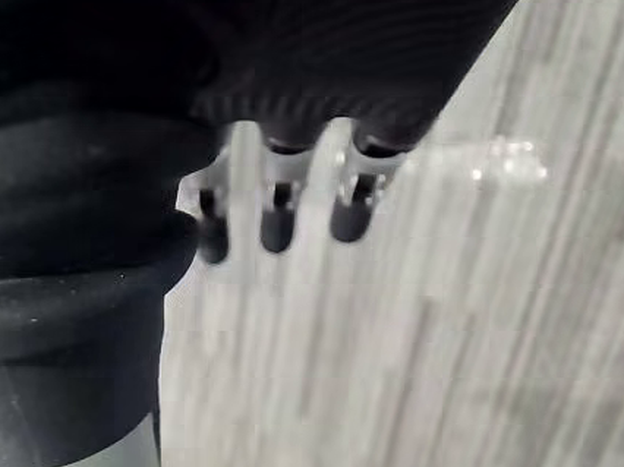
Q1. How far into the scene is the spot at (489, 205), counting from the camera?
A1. 69.6 cm or so.

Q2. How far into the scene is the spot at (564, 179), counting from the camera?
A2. 63.1 cm or so.

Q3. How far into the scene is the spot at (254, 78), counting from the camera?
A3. 7.4 cm or so.

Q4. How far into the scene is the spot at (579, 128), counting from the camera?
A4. 61.8 cm or so.

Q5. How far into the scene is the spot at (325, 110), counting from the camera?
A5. 9.4 cm or so.

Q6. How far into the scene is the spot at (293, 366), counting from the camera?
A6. 100.0 cm or so.

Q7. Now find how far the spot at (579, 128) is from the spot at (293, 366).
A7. Approximately 68.4 cm.

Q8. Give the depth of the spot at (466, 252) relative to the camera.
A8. Depth: 72.2 cm.

